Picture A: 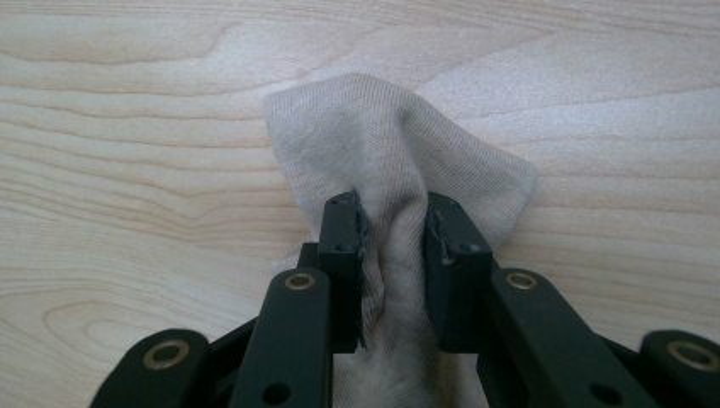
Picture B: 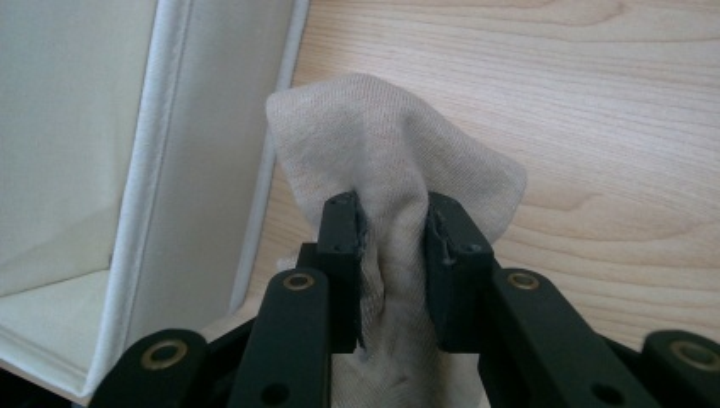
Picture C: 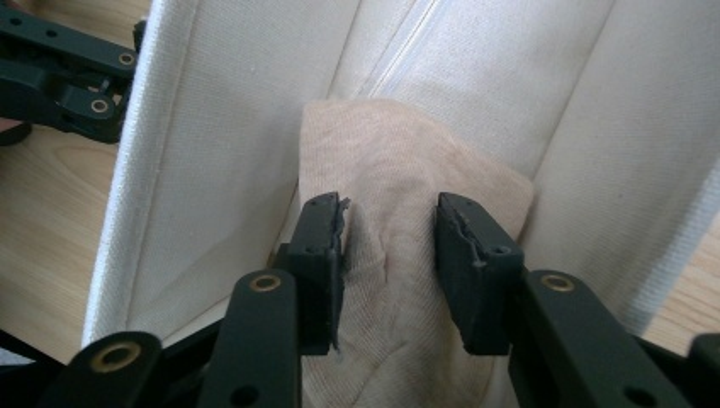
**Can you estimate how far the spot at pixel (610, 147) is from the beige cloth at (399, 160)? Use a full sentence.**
The estimated distance from the spot at pixel (610, 147) to the beige cloth at (399, 160) is 6 cm.

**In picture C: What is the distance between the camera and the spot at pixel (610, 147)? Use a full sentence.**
The distance from the camera to the spot at pixel (610, 147) is 10 cm.

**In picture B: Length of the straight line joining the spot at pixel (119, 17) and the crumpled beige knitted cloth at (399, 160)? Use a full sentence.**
A string stretched from the spot at pixel (119, 17) to the crumpled beige knitted cloth at (399, 160) would measure 22 cm.

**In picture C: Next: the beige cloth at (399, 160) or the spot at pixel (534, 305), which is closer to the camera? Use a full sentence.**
The beige cloth at (399, 160) and the spot at pixel (534, 305) differ in depth, and the closer of them is the spot at pixel (534, 305).

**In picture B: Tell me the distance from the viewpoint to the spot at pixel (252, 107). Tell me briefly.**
The spot at pixel (252, 107) sits 20 cm from the camera.

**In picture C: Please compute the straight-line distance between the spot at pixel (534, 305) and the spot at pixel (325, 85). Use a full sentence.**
The vector from the spot at pixel (534, 305) to the spot at pixel (325, 85) has a length of 12 cm.

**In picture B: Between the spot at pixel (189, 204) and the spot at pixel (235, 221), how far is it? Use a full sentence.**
As the crow flies, the spot at pixel (235, 221) to the spot at pixel (189, 204) is 5 cm.

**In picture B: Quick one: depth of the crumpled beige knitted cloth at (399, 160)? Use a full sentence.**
The camera sees the crumpled beige knitted cloth at (399, 160) at a depth of 9 cm.

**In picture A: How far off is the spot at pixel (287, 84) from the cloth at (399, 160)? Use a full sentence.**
The distance of the cloth at (399, 160) from the spot at pixel (287, 84) is about 6 cm.

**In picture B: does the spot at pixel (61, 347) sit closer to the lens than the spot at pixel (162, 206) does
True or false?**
false

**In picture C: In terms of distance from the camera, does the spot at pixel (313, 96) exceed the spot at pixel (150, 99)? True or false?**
true

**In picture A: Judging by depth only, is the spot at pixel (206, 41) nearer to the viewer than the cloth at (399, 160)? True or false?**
false

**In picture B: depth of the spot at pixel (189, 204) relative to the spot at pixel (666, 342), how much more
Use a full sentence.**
How much farther the spot at pixel (189, 204) is than the spot at pixel (666, 342) from the camera: 12 cm.

